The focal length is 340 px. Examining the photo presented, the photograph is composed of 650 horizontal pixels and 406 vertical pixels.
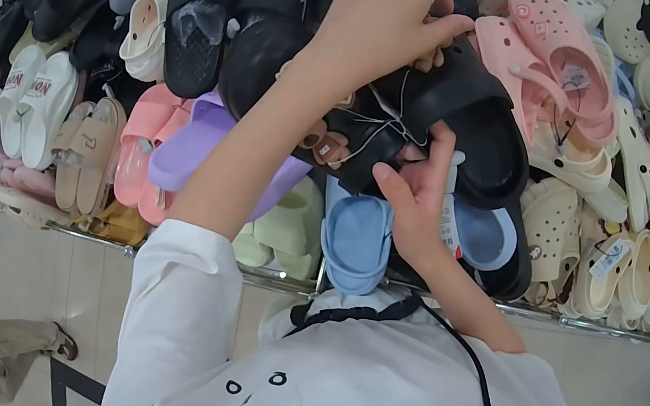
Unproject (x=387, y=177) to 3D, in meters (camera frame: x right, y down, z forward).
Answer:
(0.046, -0.019, 0.248)

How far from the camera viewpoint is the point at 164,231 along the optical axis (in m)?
0.260

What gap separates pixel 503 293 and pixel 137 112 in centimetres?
69.2

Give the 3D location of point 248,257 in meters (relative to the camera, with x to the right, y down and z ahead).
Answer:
(-0.150, 0.107, 0.650)

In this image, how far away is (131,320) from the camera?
0.661 feet

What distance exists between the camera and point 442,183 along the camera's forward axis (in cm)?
26.4

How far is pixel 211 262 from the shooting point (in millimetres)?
257

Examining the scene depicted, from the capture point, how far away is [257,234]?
1.787 ft

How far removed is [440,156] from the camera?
25.3 centimetres

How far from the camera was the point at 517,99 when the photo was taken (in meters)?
0.357

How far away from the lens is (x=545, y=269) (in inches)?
18.75

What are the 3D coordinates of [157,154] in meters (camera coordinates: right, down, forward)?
(-0.233, -0.075, 0.436)

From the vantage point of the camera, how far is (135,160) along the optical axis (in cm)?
55.3
